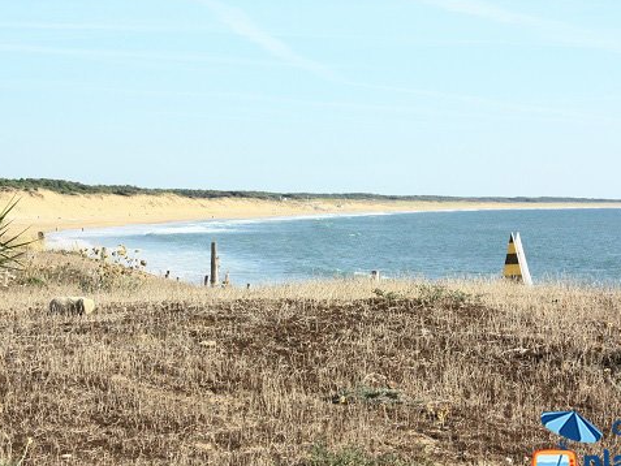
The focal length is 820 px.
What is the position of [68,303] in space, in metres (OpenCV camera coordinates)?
(-3.68, 1.08, 12.63)

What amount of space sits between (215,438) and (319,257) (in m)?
49.8

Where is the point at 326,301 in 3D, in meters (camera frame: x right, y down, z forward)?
(0.25, 1.08, 13.02)

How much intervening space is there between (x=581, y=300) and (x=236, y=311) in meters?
5.56

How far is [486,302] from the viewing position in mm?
12961

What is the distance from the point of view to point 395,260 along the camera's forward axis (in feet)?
185

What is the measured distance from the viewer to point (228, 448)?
6.87m

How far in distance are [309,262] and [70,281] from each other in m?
32.6

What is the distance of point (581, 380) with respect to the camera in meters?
8.91

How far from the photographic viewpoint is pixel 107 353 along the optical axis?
9.63 meters

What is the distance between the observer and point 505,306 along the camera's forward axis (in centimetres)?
1251

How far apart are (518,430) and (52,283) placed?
14050 millimetres

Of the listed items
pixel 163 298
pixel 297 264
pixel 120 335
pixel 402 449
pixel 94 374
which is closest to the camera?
pixel 402 449

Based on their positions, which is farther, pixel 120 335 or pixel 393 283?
pixel 393 283

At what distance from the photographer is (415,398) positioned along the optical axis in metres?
8.27

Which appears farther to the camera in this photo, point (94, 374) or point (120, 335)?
point (120, 335)

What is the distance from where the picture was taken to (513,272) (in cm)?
1851

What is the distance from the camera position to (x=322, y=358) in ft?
32.0

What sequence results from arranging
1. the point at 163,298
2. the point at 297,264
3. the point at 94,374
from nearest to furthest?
the point at 94,374 < the point at 163,298 < the point at 297,264

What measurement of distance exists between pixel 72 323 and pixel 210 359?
3.08 metres

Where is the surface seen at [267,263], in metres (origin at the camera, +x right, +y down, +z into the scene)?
(-2.50, 1.78, 48.14)

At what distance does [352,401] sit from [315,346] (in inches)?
81.7

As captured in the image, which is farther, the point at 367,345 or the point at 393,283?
the point at 393,283
